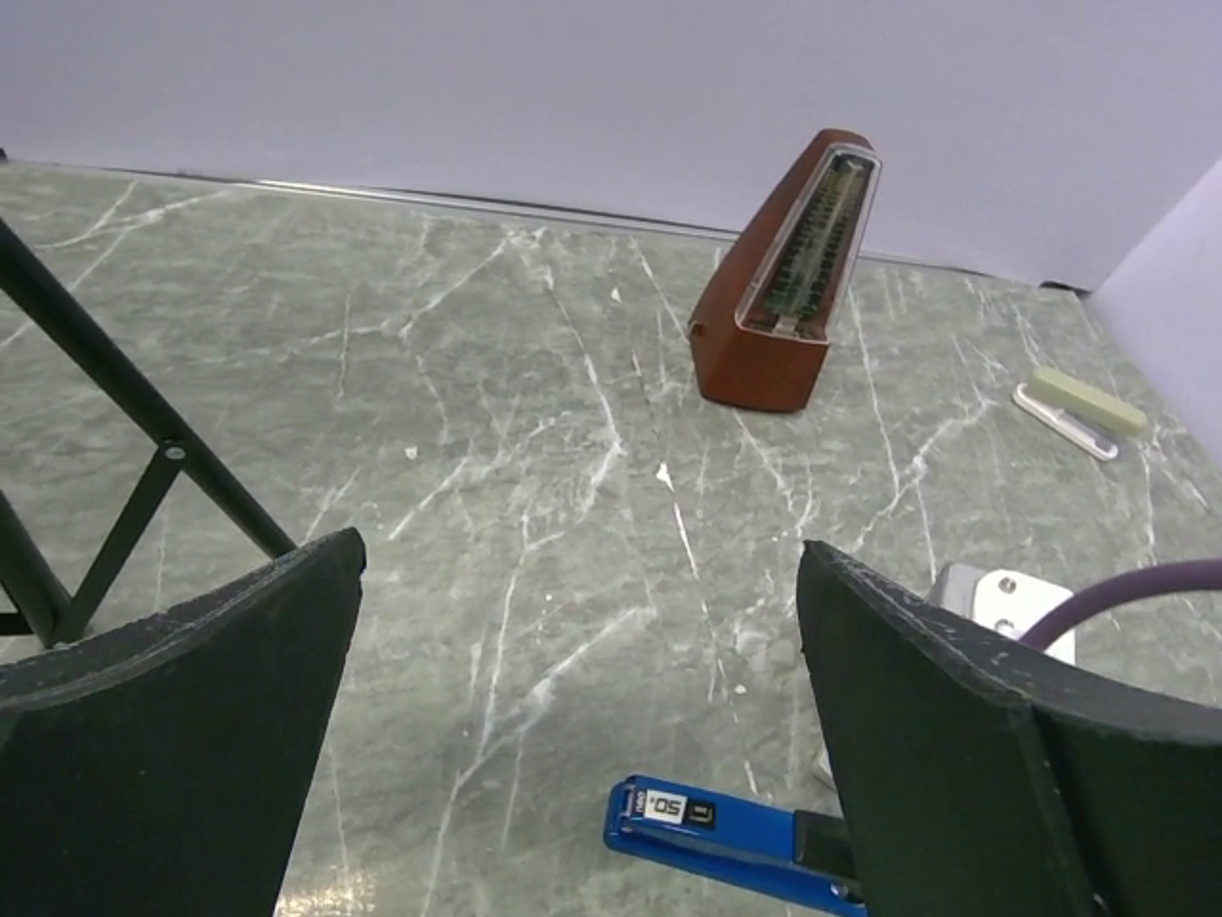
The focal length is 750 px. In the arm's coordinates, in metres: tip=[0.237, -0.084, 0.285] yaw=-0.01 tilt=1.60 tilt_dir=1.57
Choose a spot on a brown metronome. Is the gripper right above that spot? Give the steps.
Brown metronome: pixel (757, 329)
Spot straight below the gripper: (437, 868)
Gap right in the picture: about 0.171 m
Gap up in the picture: about 0.361 m
Picture right, in the arm's axes = (cos(yaw), sin(yaw)) = (cos(-0.01), sin(-0.01)) = (1.000, -0.010)
Picture up, in the arm's axes = (-sin(yaw), cos(yaw)) = (0.010, 1.000)
Move = gap right * picture right + gap up * picture up = 0.171 * (1.000, -0.010) + 0.361 * (0.010, 1.000) = (0.175, 0.359) m
Goal = tip + move = (0.237, -0.084) + (0.175, 0.359) = (0.412, 0.275) m
Length of the move = sqrt(0.175^2 + 0.359^2) = 0.399 m
Lined up (within 0.02 m)? 0.399 >= 0.02, so no
